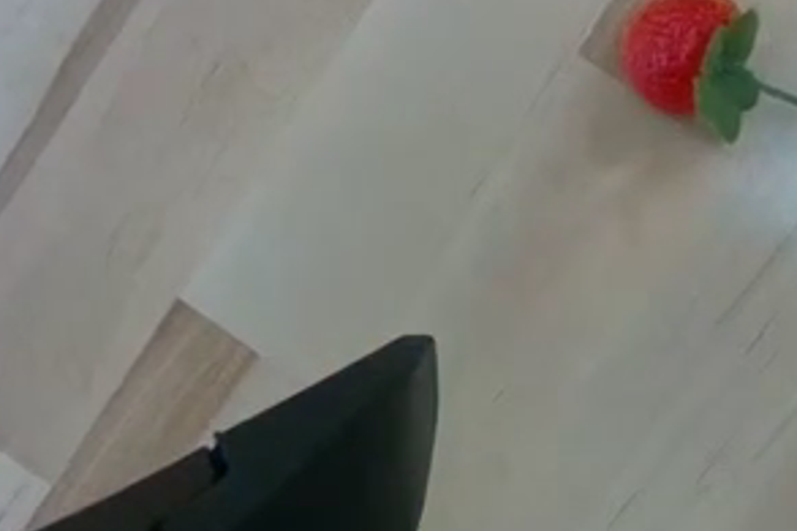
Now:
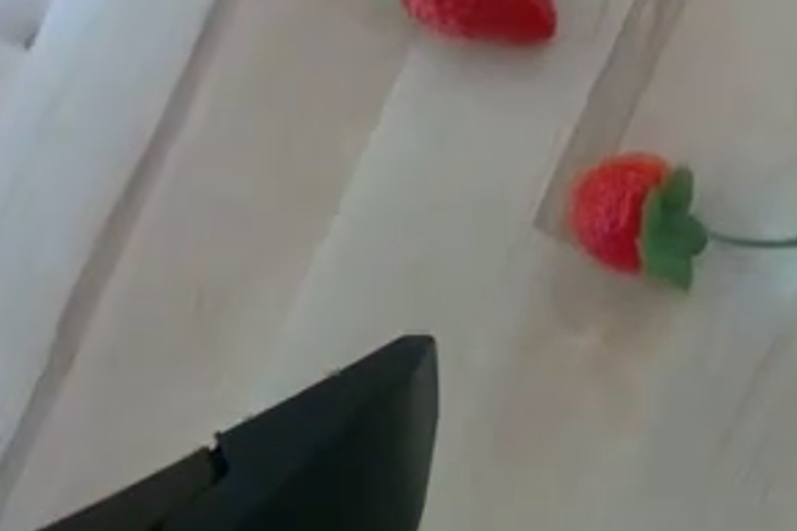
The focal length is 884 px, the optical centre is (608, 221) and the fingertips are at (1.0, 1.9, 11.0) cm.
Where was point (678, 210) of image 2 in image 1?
[736, 59]
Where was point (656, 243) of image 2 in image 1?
[713, 86]
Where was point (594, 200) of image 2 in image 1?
[653, 31]
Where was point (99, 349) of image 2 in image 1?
[101, 105]
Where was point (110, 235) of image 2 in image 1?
out of view
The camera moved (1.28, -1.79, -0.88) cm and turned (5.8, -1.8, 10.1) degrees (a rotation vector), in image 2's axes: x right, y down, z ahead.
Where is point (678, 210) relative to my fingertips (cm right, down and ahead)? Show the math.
In image 1: (736, 59)
Lens distortion: small
Corrected for the turn = (736, 59) rotated by (-5.8, 1.8, -10.1) degrees = (740, 127)
Disparity in y = 127 − 210 = -83 px
Pixels from centre = 127 − 221 = -94 px
Depth = (focal length × move down − pixels from centre × move ahead) / disparity = (884 × (-1.79) − (-94) × (-0.88)) / (-83) = (-1582.36 − 82.72) / (-83) = -1665.08 / (-83) = 20.1 cm
Right of the camera = (x − centre x) × depth / focal length = (678 − 608) × 20.1 / 884 = 1.6 cm
Down from the camera = (y − centre y) × depth / focal length = (210 − 221) × 20.1 / 884 = -0.3 cm
Offset = (right, down, depth) − fingertips = (1.6, -0.3, 20.1) − (1.0, 1.9, 11.0) = (0.6, -2.2, 9.1) cm
Between the fingers? no
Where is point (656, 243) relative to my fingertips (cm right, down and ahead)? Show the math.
In image 1: (713, 86)
Lens distortion: small
Corrected for the turn = (713, 86) rotated by (-5.8, 1.8, -10.1) degrees = (722, 157)
Disparity in y = 157 − 243 = -86 px
Pixels from centre = 157 − 221 = -64 px
Depth = (focal length × move down − pixels from centre × move ahead) / disparity = (884 × (-1.79) − (-64) × (-0.88)) / (-86) = (-1582.36 − 56.32) / (-86) = -1638.68 / (-86) = 19.1 cm
Right of the camera = (x − centre x) × depth / focal length = (656 − 608) × 19.1 / 884 = 1.0 cm
Down from the camera = (y − centre y) × depth / focal length = (243 − 221) × 19.1 / 884 = 0.5 cm
Offset = (right, down, depth) − fingertips = (1.0, 0.5, 19.1) − (1.0, 1.9, 11.0) = (0.0, -1.4, 8.1) cm
Between the fingers? no
